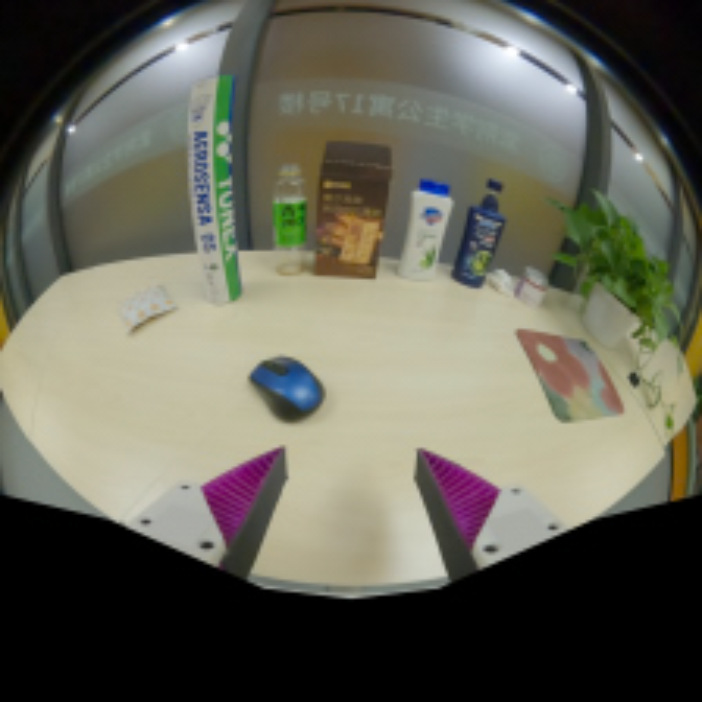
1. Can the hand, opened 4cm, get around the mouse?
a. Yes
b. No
b.
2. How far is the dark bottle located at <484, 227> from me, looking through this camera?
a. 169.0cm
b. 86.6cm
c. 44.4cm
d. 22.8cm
c.
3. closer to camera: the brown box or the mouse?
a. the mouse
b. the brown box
a.
